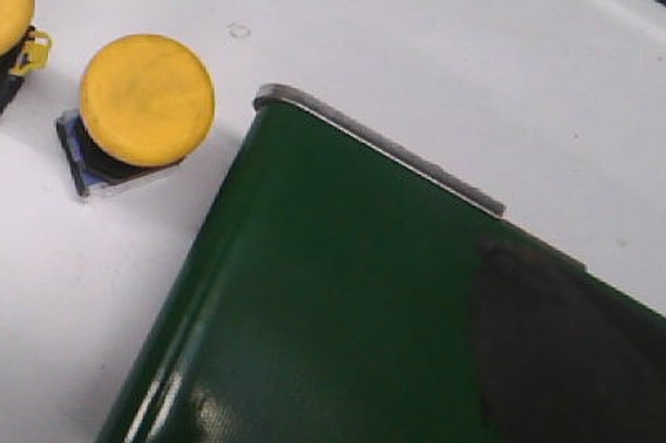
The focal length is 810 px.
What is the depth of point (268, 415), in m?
0.215
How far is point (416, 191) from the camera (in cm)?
24.3
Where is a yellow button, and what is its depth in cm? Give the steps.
Position in the image: (145, 87)
Edge pixels: (80, 101), (213, 101)
Apparent span = 213 − 80 = 133 px
Physical span ≈ 3.7 cm
Depth = focal length × physical span / apparent span = 810 × 3.7 / 133 = 22.5 cm
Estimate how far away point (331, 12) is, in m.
0.328
